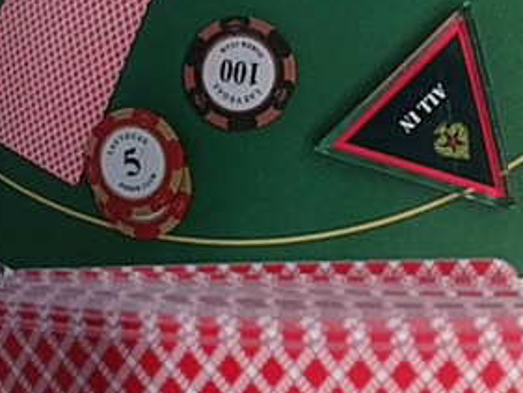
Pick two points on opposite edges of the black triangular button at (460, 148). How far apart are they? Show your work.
Real span ≈ 5.8 cm
Edges: (391, 76), (511, 201)
Apparent span = √((511 - 391)² + (201 - 76)²) = 173 px
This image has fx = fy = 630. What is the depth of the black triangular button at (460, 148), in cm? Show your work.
Depth = focal length × real span / apparent span = 630 × 5.8 / 173 = 21.1 cm
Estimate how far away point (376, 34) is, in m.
0.207
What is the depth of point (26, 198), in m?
0.248
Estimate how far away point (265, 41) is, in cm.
21.4
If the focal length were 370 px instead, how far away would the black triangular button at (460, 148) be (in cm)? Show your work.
Depth = focal length × real span / apparent span = 370 × 5.8 / 173 = 12.4 cm
